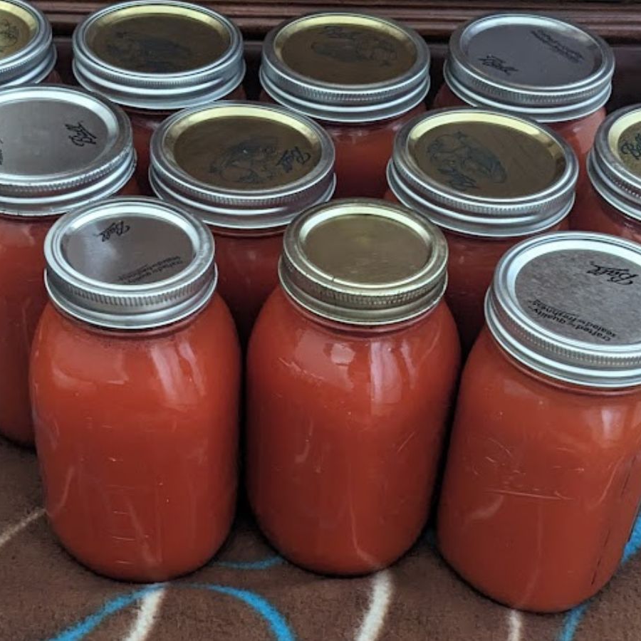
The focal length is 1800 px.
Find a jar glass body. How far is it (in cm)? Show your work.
Pixel: (347, 432)
Edge pixels: (331, 572), (356, 327)
Apparent span = √((356 - 331)² + (572 - 327)²) = 246 px
Physical span ≈ 11.1 cm
Depth = focal length × physical span / apparent span = 1800 × 11.1 / 246 = 81.2 cm
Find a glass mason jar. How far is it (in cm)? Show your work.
Pixel: (136, 392)
Edge pixels: (126, 201), (146, 580)
Apparent span = √((146 - 126)² + (580 - 201)²) = 380 px
Physical span ≈ 16.8 cm
Depth = focal length × physical span / apparent span = 1800 × 16.8 / 380 = 79.6 cm
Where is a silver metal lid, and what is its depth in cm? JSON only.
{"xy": [592, 309], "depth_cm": 77.8}
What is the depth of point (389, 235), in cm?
80.4
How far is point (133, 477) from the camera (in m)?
0.81
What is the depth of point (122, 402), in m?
0.79
